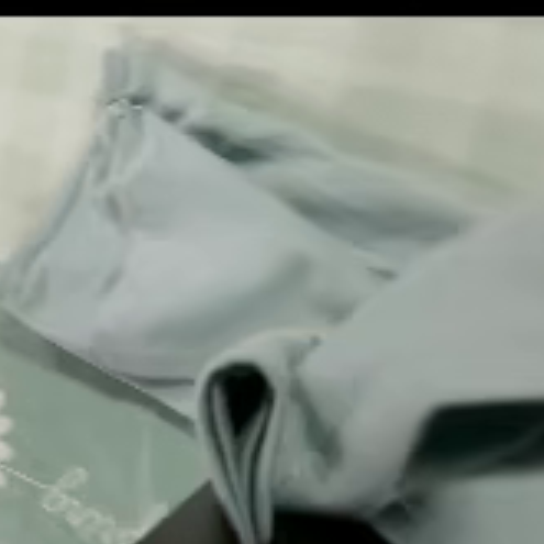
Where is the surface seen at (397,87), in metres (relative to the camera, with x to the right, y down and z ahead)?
(0.066, -0.098, 0.413)

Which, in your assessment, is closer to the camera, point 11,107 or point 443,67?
point 443,67

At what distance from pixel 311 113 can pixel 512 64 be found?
0.11 metres

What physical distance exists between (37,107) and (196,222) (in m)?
0.16

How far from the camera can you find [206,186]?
443mm

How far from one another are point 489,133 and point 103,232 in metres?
0.23

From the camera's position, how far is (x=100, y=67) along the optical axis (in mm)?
497

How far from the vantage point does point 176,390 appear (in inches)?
17.35

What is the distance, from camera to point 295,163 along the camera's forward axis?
0.43 metres

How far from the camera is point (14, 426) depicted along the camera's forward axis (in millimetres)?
504

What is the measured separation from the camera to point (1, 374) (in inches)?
20.17

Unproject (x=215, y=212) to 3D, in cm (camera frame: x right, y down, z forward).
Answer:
(-3.2, -3.4, 43.6)

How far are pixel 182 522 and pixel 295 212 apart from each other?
0.956 ft

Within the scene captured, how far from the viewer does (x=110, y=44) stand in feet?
1.62

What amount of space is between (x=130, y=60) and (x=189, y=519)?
38.8 centimetres

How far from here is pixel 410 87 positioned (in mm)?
410

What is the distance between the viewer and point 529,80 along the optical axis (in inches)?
15.18

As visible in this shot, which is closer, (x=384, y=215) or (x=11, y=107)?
(x=384, y=215)

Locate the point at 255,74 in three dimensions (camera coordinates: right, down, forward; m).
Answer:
(-0.010, -0.114, 0.450)

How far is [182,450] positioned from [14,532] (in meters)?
0.15
